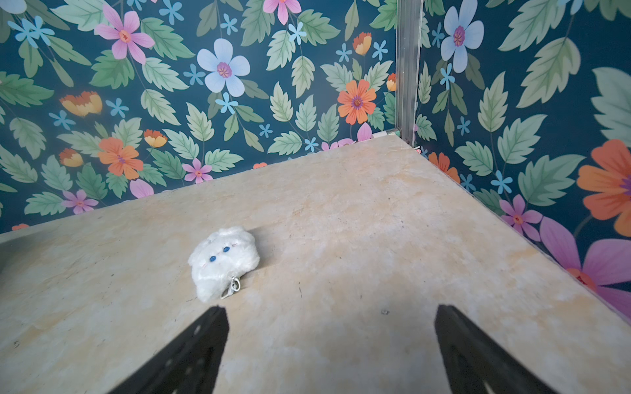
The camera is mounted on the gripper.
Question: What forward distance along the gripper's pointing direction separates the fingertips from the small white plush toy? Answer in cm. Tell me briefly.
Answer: Approximately 11.8 centimeters.

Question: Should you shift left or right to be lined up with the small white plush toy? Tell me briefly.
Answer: I'd say left.

